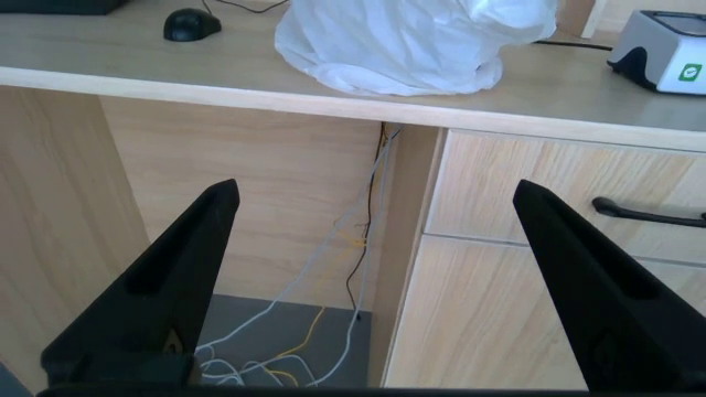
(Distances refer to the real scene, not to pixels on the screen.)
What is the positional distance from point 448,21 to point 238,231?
932 mm

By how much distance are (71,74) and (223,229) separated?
1.048ft

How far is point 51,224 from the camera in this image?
780 mm

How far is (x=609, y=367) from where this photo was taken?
0.081m

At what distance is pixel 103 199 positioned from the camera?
90.6cm

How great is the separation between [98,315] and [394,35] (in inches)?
10.74

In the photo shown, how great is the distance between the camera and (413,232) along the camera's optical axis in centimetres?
43.7

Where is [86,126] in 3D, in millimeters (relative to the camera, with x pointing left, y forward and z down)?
(598, 819, -193)

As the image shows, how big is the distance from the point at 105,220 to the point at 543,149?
3.315 feet

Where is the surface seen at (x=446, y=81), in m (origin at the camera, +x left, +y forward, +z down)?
(-0.080, 0.286, -0.103)

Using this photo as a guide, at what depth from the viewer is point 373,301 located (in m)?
1.139

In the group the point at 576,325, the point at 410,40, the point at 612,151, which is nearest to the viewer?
the point at 576,325

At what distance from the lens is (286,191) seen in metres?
0.946

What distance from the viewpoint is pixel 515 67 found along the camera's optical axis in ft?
1.312

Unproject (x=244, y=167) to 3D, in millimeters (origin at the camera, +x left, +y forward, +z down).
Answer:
(263, 919, -108)

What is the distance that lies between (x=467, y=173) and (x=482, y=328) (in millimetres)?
248

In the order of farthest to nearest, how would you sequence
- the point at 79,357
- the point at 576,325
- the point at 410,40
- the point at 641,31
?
the point at 641,31, the point at 410,40, the point at 576,325, the point at 79,357

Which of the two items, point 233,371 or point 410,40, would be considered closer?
point 410,40

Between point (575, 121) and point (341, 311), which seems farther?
point (341, 311)

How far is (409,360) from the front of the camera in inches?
21.57

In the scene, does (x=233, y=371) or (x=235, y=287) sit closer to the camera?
(x=233, y=371)

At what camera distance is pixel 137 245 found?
106.8 cm

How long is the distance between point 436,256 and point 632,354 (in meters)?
0.347
